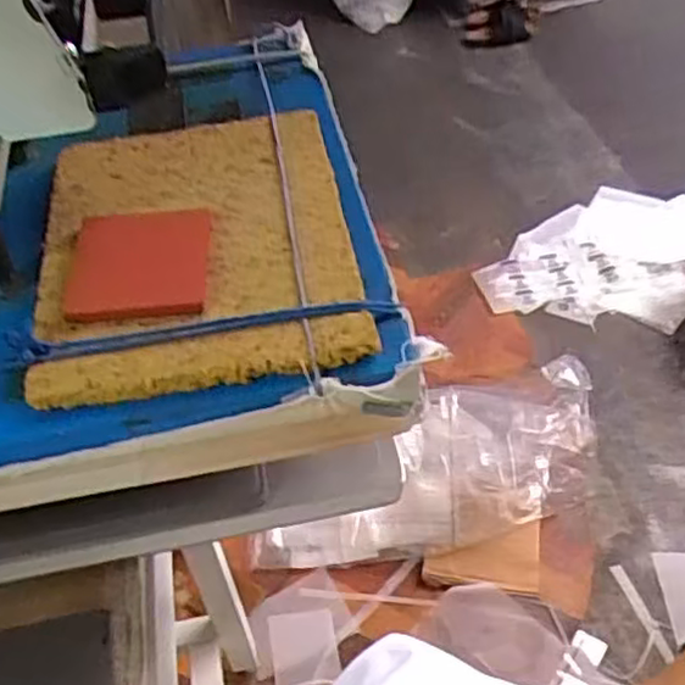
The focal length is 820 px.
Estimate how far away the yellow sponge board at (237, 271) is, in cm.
49.4
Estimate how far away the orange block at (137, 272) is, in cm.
47.4
